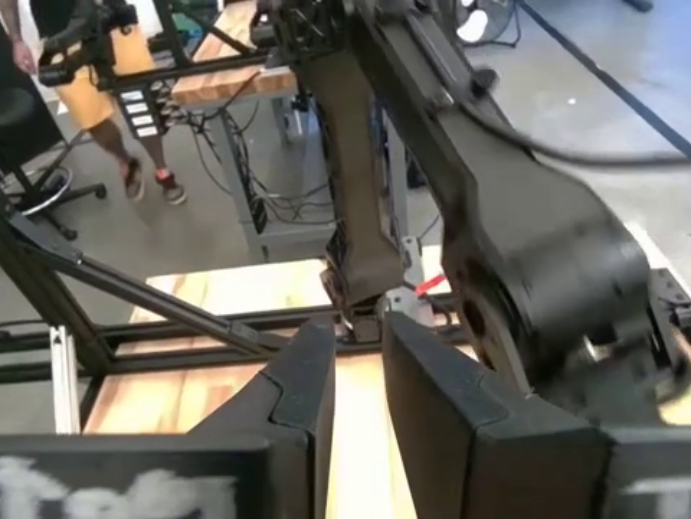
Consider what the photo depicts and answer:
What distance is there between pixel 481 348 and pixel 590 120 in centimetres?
280.1

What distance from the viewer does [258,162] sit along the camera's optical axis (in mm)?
2402

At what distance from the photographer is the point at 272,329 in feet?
2.067

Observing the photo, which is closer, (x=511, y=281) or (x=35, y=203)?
(x=511, y=281)

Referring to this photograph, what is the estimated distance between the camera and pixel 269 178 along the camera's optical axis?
2273 millimetres

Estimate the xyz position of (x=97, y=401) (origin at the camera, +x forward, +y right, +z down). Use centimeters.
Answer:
(58.6, -32.0, 18.3)

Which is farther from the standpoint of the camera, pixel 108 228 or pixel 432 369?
pixel 108 228

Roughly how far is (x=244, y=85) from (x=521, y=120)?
185.1 centimetres

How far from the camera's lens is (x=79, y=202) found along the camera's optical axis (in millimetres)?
2583

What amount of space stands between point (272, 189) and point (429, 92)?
198.0cm

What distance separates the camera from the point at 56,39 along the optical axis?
4.101 feet

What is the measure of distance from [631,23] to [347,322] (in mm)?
4058

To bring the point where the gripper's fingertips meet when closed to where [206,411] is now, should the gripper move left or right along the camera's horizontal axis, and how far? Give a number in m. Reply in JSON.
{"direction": "left", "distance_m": 0.173}

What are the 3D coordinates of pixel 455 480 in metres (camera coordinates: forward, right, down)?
(0.071, 0.016, 0.033)

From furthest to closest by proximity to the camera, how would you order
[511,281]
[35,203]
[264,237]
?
[35,203] → [264,237] → [511,281]

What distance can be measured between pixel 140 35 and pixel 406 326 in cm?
176.3

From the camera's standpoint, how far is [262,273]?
73.1cm

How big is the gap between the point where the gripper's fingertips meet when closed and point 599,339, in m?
0.141

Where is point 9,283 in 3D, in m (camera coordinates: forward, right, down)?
(2.183, -1.639, 0.116)

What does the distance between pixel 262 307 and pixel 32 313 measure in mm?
1833

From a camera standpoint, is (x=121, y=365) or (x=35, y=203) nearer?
(x=121, y=365)

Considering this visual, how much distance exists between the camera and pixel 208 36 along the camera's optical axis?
177.3 centimetres

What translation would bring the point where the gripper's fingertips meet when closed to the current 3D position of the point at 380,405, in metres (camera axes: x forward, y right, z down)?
(0.430, 0.035, 0.149)

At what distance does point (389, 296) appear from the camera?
0.606 meters

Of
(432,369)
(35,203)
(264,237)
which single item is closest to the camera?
(432,369)

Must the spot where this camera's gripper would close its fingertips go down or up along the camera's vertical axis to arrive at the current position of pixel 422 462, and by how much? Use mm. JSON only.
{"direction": "down", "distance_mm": 19}

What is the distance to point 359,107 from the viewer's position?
1.221 feet
